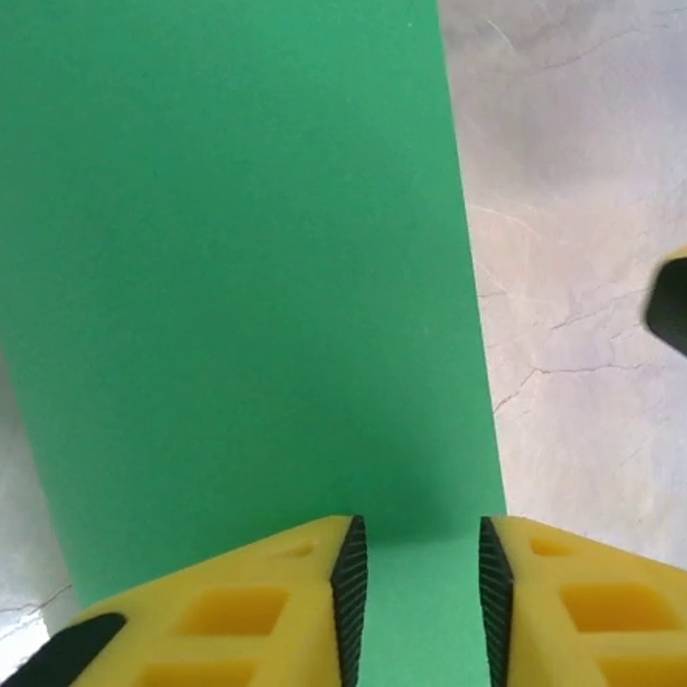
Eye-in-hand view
| the green sheet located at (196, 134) in-plane TCP correction | Left 1 inch; up 2 inches |
| the green sheet along-axis offset from the fingertips | 1 inch |
